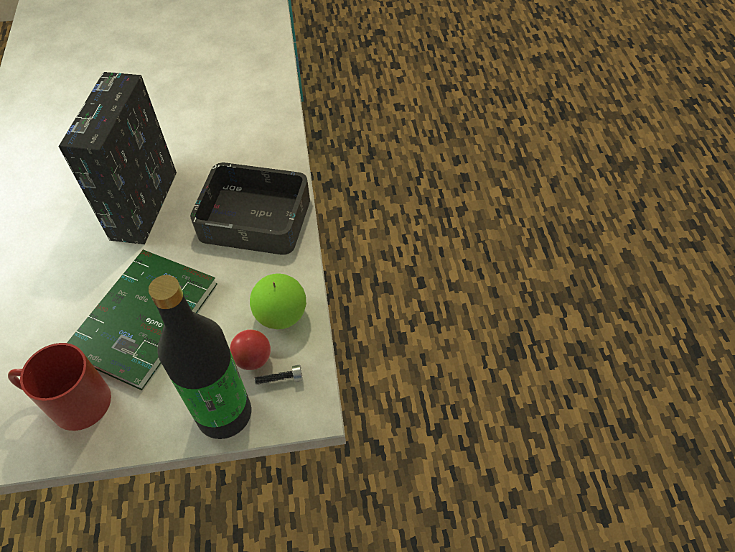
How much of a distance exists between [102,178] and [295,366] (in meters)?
0.389

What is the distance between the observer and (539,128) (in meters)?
2.581

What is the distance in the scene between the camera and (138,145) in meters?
1.022

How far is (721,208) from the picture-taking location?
232.5cm

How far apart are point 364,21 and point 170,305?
8.641 ft

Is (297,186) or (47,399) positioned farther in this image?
(297,186)

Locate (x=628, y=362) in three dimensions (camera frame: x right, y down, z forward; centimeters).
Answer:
(77.8, 25.8, 198.7)

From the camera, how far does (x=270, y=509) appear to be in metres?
1.760

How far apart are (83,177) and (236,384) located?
15.73 inches

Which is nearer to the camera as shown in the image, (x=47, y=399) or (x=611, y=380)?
(x=47, y=399)

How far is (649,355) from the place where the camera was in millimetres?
1999

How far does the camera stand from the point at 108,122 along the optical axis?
94.3cm

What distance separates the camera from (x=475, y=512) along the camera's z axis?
1744 millimetres

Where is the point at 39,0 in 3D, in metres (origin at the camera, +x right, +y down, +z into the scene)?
(-0.736, -0.618, 1.497)

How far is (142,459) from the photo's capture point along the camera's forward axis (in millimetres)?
873

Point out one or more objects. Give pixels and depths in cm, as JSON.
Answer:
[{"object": "book", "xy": [136, 319], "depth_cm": 97.9}, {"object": "bottle", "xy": [199, 363], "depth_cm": 73.2}]

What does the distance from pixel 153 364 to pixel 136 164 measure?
31.1cm

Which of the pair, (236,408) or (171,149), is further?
(171,149)
